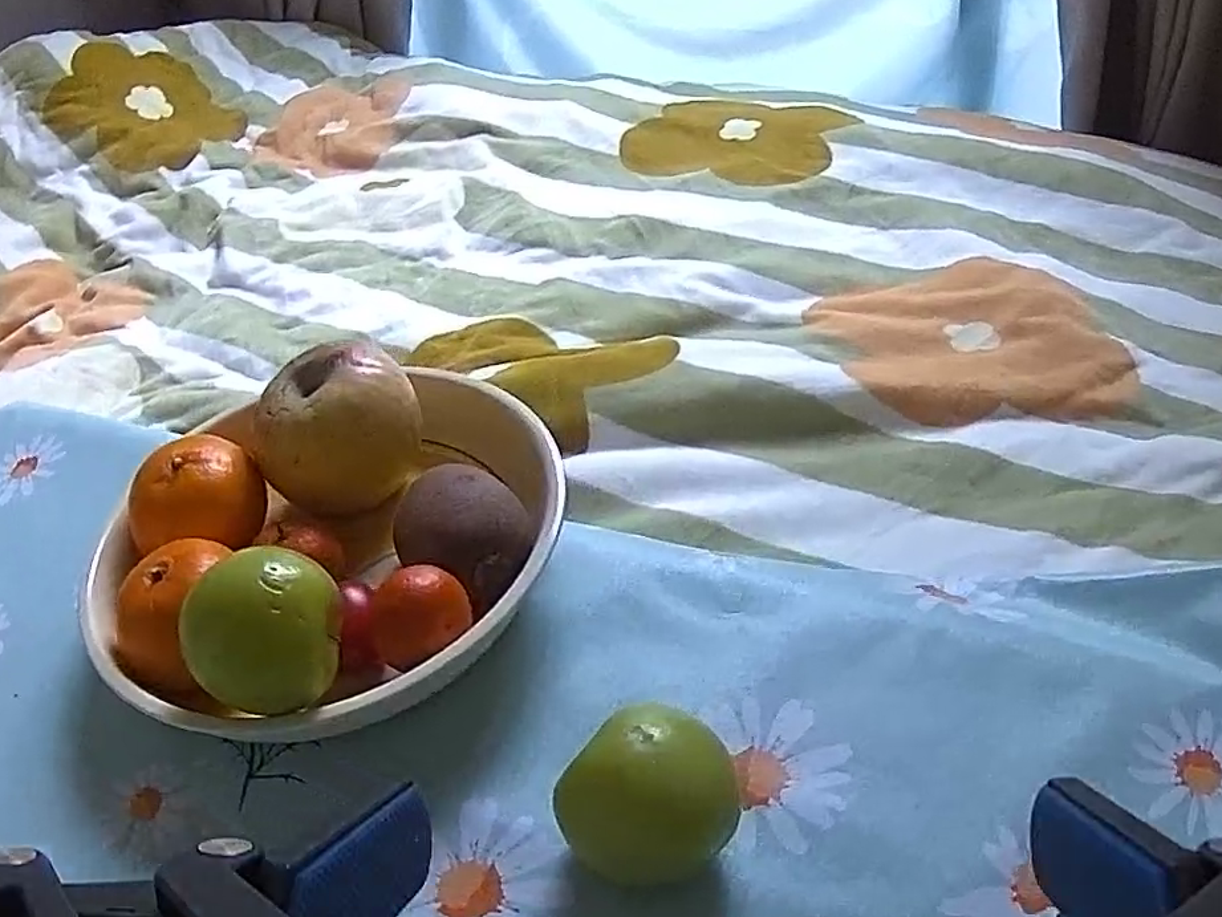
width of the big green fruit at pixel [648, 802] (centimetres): 4.7
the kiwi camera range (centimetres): 34.2
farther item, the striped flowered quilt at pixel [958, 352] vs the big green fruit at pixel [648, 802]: striped flowered quilt
